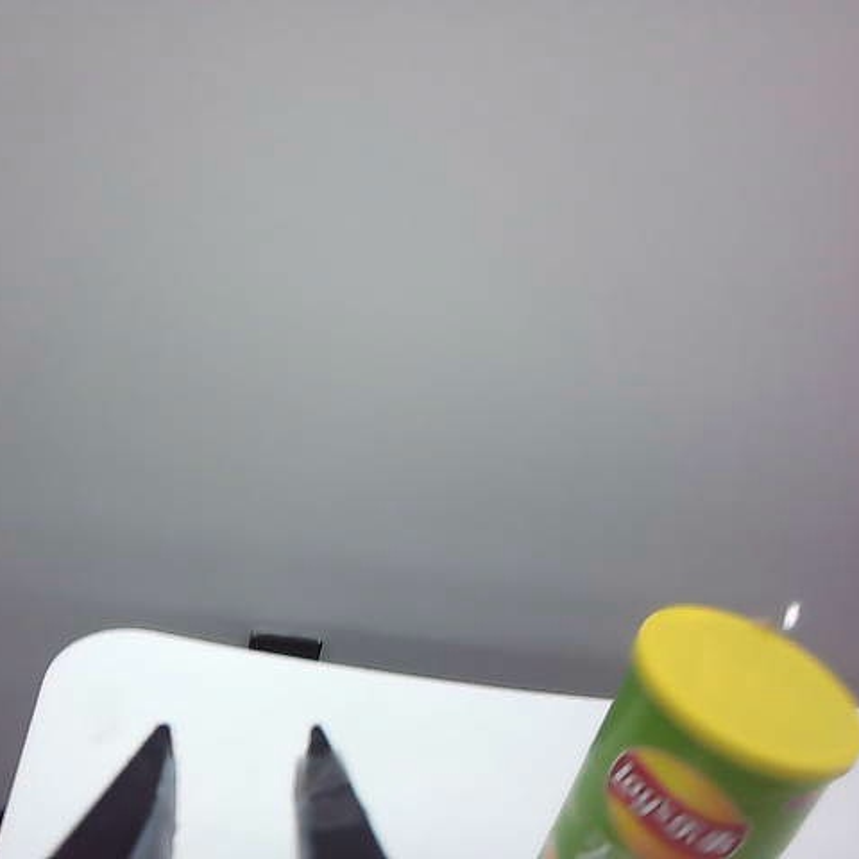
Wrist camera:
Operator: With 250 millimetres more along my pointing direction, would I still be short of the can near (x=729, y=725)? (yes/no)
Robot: no
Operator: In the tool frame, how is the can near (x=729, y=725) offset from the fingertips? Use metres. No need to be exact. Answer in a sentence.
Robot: The TCP reaches the can near (x=729, y=725) after a tool-frame translation of 0.13 metres right, 0.11 metres down and 0.11 metres forward.
